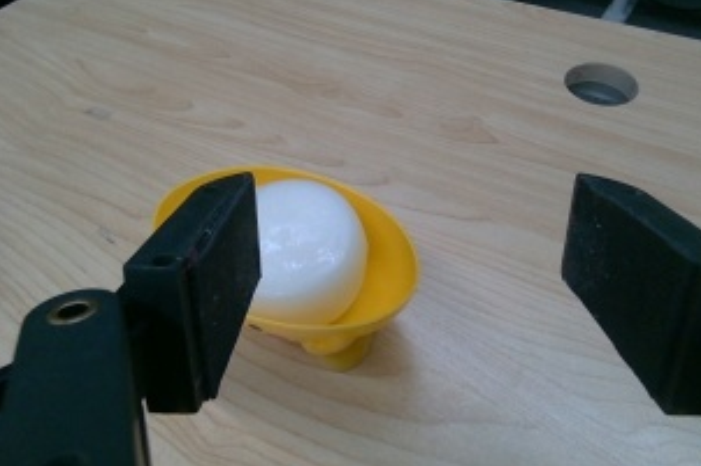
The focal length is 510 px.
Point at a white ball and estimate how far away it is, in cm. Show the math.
Pixel: (312, 230)
Endpoints: (306, 323), (314, 182)
Size in pixels = √((314 − 306)² + (323 − 182)²) = 141 px
Actual size ≈ 6.2 cm
Depth = focal length × actual size ÷ size in pixels = 510 × 6.2 ÷ 141 = 22.4 cm
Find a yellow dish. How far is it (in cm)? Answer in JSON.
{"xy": [335, 341], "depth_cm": 19.9}
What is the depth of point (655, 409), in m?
0.21
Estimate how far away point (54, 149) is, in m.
0.35
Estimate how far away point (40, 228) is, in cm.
30.6
